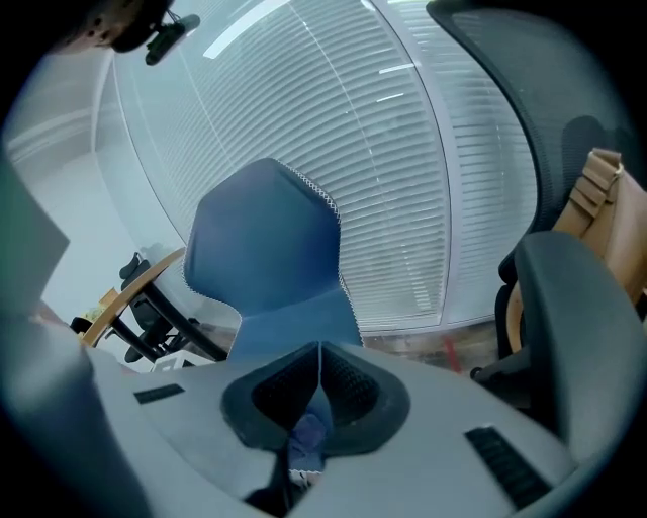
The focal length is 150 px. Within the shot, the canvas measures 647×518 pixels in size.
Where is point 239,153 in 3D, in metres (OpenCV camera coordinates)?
(-0.236, -0.301, 0.341)

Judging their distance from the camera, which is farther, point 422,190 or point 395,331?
point 395,331

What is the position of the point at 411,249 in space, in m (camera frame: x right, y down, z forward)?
(0.249, -0.034, 0.397)

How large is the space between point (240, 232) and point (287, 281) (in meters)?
0.170

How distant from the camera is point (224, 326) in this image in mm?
1157

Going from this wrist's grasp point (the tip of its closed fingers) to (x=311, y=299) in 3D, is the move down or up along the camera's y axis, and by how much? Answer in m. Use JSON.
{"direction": "down", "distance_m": 0.052}

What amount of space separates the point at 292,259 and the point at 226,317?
1033mm

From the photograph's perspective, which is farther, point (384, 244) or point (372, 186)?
point (384, 244)

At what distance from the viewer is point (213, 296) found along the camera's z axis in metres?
0.391

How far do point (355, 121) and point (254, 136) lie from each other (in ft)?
0.828

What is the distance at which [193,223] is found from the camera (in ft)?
1.146

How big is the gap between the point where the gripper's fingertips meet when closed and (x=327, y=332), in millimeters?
230

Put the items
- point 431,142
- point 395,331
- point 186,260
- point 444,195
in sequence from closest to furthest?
point 431,142 < point 444,195 < point 186,260 < point 395,331

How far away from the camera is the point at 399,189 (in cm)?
31.5

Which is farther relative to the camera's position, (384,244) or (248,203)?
(384,244)

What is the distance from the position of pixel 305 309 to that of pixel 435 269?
1.319 feet

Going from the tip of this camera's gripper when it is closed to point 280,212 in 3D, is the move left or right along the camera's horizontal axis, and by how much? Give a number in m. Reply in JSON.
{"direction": "left", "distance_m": 0.086}

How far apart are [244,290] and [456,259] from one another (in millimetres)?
610

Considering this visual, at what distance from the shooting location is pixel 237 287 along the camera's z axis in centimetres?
39.2

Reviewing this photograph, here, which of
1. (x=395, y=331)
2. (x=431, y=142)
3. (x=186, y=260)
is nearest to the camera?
(x=431, y=142)

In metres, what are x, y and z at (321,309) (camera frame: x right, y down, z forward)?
(-0.005, 0.120, 0.371)

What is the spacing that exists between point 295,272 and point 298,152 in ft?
0.961

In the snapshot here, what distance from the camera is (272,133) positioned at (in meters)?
0.296

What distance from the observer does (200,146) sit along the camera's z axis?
0.338 m

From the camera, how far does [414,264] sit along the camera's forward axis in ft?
1.384

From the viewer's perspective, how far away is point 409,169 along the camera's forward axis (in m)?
0.281

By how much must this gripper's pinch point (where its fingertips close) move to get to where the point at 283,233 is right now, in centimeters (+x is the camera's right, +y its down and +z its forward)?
(-8.2, -11.5, 22.0)
